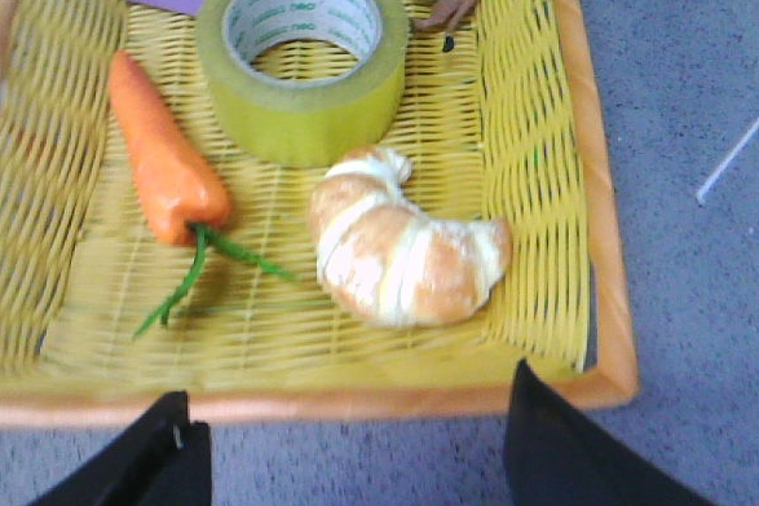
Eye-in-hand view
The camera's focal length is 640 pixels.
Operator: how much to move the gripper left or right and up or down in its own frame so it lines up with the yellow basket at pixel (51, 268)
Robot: 5.7 inches left and 1.7 inches down
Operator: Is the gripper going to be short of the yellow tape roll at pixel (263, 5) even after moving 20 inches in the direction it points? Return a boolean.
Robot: false
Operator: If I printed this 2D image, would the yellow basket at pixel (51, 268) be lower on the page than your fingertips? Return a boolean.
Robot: false
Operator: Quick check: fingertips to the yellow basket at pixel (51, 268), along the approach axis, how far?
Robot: 7.5 inches
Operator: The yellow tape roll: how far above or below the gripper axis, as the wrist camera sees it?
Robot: 3.1 inches up
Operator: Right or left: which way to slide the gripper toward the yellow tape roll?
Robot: left
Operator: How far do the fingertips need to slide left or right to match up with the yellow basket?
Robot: 5.7 inches left
